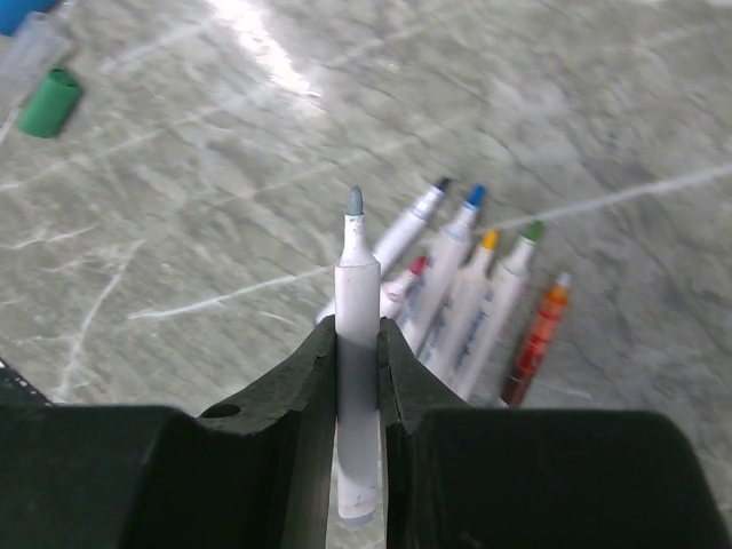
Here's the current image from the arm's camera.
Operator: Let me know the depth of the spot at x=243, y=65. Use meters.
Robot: 0.166 m
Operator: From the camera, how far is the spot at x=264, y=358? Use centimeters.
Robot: 22.3 cm
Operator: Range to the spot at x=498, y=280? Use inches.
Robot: 6.7 in
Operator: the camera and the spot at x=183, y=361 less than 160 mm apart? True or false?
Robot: false
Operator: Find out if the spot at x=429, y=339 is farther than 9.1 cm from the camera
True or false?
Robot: true
